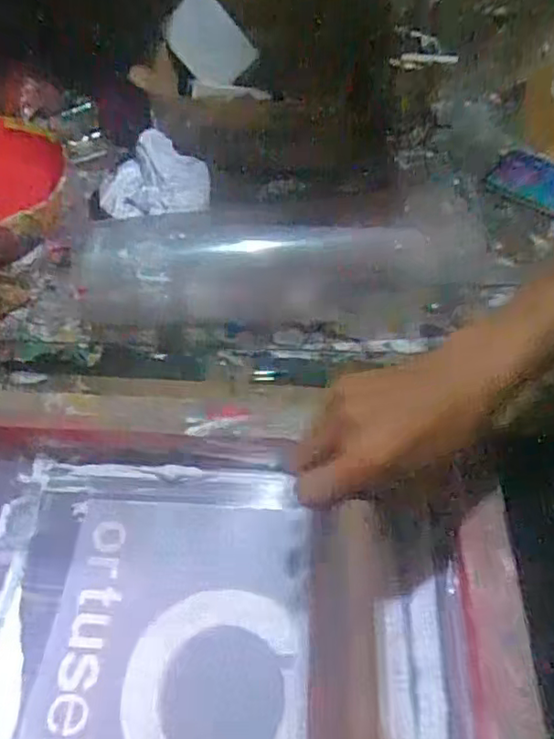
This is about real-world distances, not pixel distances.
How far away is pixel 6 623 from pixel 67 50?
0.53 metres

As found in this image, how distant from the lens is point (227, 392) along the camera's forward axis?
0.50m

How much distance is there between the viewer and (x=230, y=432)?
431 millimetres

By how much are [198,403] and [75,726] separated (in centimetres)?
21.5

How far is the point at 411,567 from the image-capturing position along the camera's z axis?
0.41 meters

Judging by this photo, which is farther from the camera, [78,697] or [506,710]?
[78,697]

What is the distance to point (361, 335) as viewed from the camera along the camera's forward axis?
536mm

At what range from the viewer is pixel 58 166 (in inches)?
25.84

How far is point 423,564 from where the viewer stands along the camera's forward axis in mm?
406

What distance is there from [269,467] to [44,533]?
168mm

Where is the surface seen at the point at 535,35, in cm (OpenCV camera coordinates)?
(28.3, -36.8, 64.4)

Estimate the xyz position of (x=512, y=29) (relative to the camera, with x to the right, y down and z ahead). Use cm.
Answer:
(25.5, -37.0, 63.6)

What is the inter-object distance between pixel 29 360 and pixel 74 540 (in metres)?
0.18

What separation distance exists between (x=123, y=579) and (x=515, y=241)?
46.8cm

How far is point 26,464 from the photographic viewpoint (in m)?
0.45

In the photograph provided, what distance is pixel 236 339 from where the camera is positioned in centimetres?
53.0

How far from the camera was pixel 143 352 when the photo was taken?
20.79 inches

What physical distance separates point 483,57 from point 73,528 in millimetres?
633

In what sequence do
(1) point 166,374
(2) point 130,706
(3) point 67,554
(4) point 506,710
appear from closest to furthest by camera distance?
(4) point 506,710 < (2) point 130,706 < (3) point 67,554 < (1) point 166,374

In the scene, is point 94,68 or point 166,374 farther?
point 94,68

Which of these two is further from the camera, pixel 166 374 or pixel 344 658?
pixel 166 374

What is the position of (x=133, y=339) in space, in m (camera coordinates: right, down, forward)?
(-0.128, -0.027, 0.529)

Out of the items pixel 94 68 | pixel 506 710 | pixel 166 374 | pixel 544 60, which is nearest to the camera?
pixel 506 710
